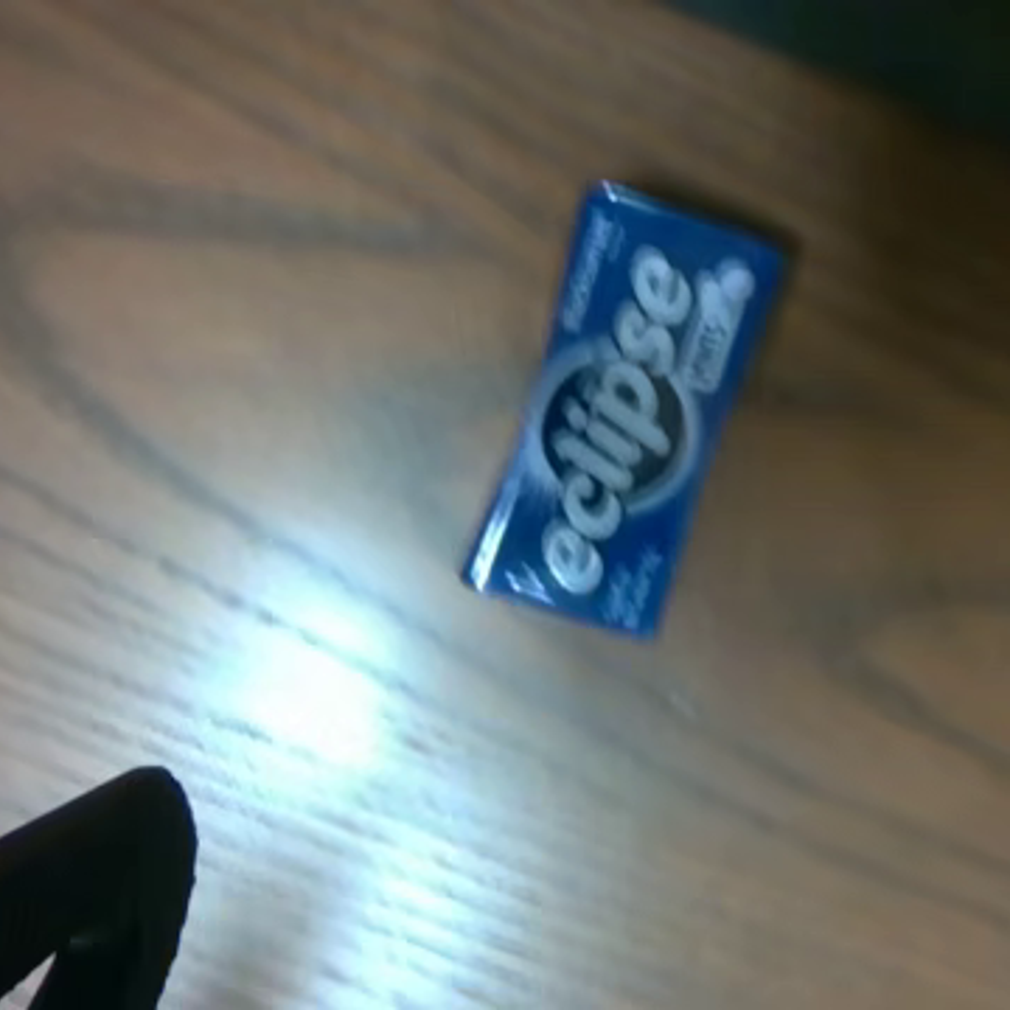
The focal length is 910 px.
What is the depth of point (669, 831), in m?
0.20
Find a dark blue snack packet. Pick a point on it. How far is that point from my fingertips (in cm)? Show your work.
Where the fingertips would meet: pixel (620, 835), depth ≈ 9.5 cm
Dark blue snack packet: pixel (671, 279), depth ≈ 16.3 cm
Forward = object depth − fingertip depth = 16.3 − 9.5 = 6.8 cm
Right of the fingertips ≈ 0.9 cm
Down from the fingertips ≈ -7.5 cm
Total distance = √(forward² + right² + down²) = √(6.8² + 0.9² + (-7.5)²) = 10.2 cm
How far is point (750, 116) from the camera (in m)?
0.18
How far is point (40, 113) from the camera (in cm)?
18.2
